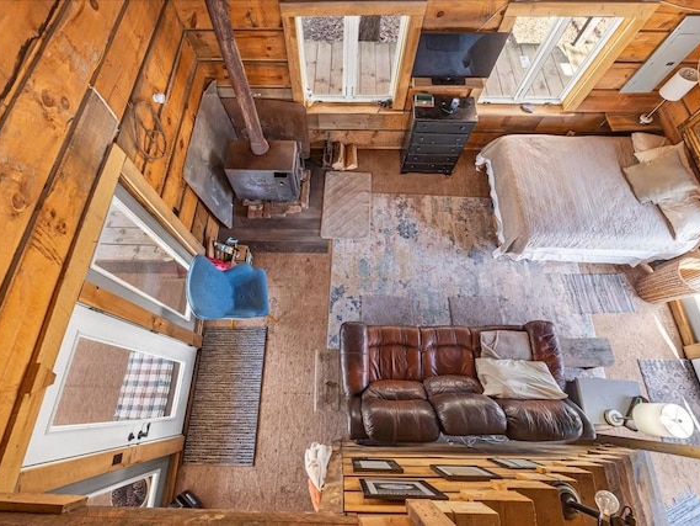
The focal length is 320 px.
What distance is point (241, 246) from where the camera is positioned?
128 inches

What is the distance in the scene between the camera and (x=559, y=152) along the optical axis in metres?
3.31

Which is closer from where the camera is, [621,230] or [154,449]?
[154,449]

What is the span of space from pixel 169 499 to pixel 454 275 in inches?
124

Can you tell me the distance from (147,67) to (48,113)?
3.29 ft

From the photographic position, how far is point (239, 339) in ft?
10.0

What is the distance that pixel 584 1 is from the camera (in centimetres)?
256

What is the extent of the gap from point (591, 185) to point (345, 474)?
3.29 meters

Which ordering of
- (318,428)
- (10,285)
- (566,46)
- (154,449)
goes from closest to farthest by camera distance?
(10,285), (154,449), (318,428), (566,46)

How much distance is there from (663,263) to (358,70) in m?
3.62

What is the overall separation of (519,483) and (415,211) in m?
2.77

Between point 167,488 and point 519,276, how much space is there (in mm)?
3687

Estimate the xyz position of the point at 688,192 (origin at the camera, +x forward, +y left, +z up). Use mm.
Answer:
(2969, -2975, 621)

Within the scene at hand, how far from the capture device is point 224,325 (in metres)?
3.11

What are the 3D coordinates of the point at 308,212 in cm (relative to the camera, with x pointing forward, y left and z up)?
(359, 47, 56)

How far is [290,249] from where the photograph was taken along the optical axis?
342 cm

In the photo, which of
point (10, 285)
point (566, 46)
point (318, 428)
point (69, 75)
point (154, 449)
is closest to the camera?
point (10, 285)

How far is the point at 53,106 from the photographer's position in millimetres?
1466

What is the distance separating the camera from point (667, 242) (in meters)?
2.97

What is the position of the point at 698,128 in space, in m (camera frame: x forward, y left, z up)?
(3.17, -3.27, 1.27)

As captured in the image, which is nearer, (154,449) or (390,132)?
(154,449)

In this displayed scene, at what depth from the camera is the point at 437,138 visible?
3321mm

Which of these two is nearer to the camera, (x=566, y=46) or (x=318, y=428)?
(x=318, y=428)
